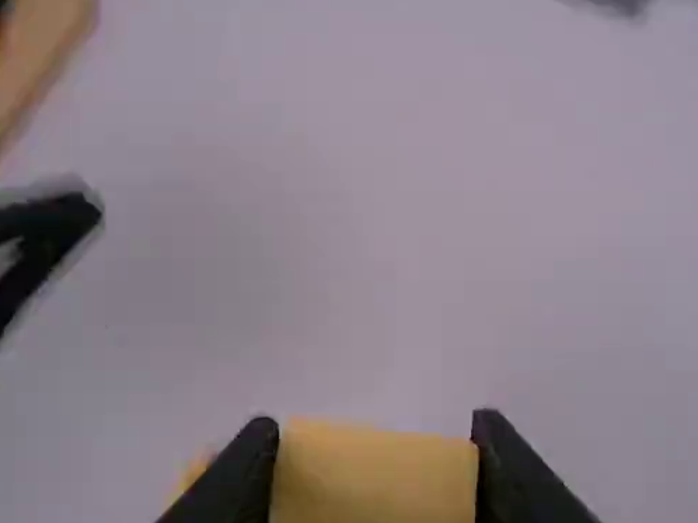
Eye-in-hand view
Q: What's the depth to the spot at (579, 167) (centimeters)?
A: 32.2 cm.
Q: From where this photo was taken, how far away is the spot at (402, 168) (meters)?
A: 0.350 m.
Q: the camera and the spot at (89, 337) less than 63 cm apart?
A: Yes.
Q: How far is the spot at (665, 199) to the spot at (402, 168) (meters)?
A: 0.156 m.
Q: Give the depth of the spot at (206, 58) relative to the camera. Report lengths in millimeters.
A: 414 mm.
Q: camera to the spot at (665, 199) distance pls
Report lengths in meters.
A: 0.304 m.
